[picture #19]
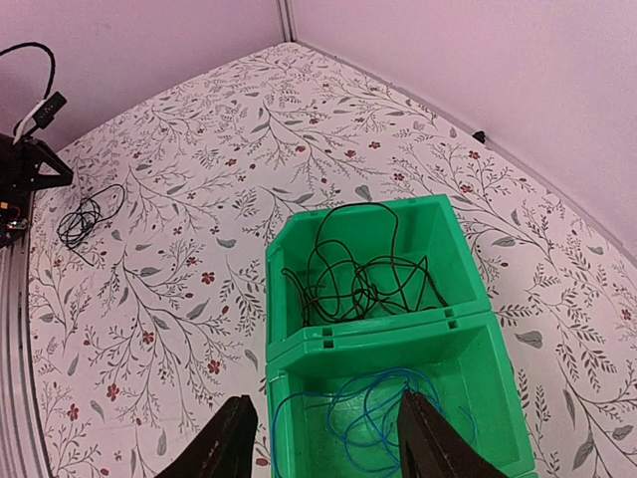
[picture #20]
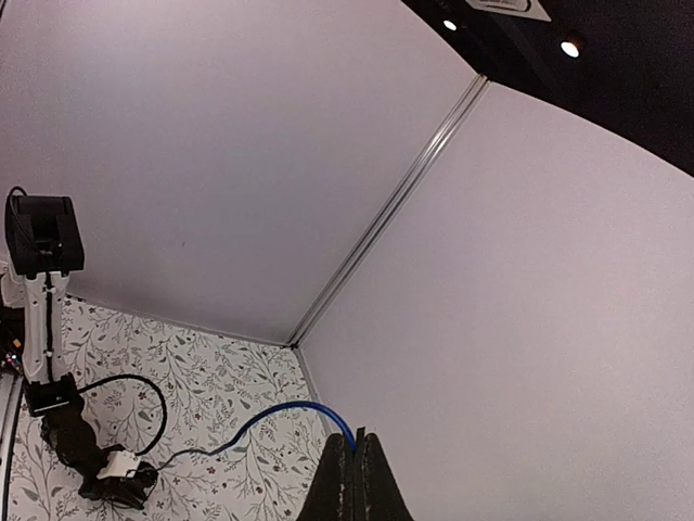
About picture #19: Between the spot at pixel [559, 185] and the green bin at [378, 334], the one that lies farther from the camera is the spot at pixel [559, 185].
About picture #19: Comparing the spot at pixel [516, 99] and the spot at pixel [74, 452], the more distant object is the spot at pixel [516, 99].
